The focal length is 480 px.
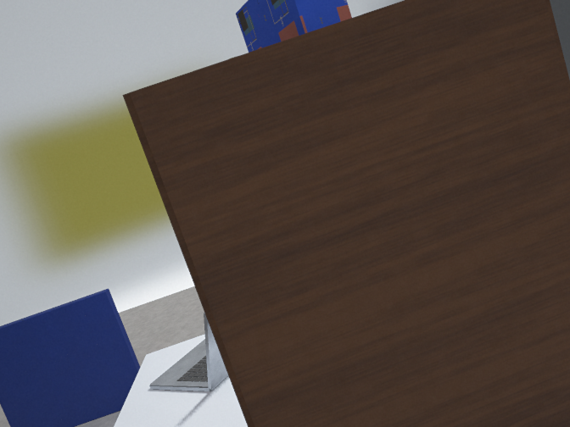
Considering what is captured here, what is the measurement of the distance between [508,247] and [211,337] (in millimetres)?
640

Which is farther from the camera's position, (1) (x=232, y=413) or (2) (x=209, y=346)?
(2) (x=209, y=346)

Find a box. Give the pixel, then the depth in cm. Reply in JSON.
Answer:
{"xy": [287, 19], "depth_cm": 51.7}

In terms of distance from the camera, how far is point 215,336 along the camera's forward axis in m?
0.49

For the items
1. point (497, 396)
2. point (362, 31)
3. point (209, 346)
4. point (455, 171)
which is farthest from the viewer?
point (209, 346)

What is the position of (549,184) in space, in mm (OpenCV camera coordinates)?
(284, -32, 540)

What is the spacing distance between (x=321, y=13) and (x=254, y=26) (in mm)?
100

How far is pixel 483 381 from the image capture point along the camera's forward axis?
1.803 ft

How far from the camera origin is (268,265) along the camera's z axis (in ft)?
1.62

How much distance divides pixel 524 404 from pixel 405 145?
32.6 centimetres

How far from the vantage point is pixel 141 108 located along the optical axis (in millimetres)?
456

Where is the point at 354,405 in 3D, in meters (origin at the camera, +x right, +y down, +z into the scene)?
(0.074, 0.207, 0.525)

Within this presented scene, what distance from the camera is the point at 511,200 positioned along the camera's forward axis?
21.01 inches

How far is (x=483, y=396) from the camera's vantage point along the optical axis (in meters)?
0.55

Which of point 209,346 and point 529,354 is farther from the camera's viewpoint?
point 209,346

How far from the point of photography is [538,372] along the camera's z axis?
560 mm

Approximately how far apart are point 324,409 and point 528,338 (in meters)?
0.24

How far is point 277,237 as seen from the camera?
0.49 meters
